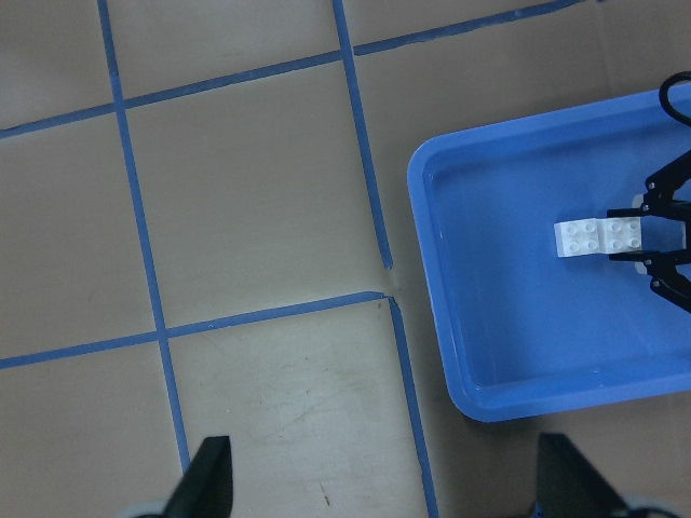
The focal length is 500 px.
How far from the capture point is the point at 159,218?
1.696ft

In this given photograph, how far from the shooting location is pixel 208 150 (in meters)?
0.511

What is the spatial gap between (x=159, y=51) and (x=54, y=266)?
0.824ft

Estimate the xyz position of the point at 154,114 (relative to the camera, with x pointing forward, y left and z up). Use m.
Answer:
(0.516, 0.202, 0.148)

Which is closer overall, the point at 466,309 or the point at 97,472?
the point at 466,309

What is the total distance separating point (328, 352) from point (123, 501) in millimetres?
270

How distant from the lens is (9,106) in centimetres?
53.1

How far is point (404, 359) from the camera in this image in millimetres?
494

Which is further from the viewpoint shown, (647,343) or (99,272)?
(99,272)

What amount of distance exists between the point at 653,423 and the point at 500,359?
15.5cm

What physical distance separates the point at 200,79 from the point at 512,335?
15.95 inches

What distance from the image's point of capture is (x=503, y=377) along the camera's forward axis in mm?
486

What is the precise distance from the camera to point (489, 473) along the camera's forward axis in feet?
1.598

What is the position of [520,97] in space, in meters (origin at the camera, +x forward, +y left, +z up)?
(0.483, -0.165, 0.155)

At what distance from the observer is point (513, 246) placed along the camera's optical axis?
484mm

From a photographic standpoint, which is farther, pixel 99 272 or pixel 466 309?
pixel 99 272

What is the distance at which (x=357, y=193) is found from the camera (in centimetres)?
49.7

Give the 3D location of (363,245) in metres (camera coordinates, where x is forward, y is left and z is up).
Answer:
(0.497, -0.013, 0.013)

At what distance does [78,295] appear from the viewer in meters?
0.526

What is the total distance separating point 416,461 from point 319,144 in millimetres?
330

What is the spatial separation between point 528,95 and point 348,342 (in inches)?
11.75
